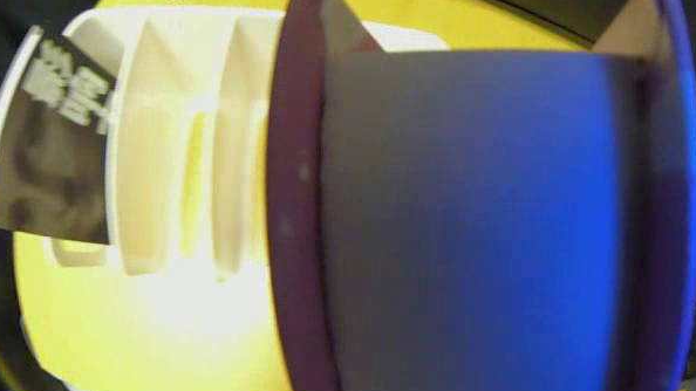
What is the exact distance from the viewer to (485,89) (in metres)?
0.056

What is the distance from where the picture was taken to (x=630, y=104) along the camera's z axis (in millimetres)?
46

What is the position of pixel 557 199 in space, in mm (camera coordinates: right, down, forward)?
(32, 1, 51)

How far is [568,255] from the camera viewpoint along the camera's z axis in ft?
0.166

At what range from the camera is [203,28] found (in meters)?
0.280

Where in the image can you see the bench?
[142, 327]

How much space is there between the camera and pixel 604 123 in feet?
0.158

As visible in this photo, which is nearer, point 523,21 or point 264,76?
point 264,76

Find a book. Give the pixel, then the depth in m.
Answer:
(482, 268), 0.056 m

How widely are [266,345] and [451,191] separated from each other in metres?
0.446

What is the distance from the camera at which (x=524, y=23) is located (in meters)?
0.516

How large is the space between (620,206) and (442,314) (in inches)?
1.41

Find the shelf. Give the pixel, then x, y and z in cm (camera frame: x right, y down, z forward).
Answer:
(177, 152), at (-21.4, -5.3, 42.4)

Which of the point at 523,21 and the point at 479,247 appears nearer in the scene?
the point at 479,247

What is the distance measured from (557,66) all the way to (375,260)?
0.157 feet

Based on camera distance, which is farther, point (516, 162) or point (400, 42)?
point (400, 42)

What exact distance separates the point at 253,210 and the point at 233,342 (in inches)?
7.32

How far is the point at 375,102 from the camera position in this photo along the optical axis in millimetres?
63

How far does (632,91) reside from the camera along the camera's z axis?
46mm

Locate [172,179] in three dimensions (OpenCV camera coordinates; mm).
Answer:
(-219, -18, 424)
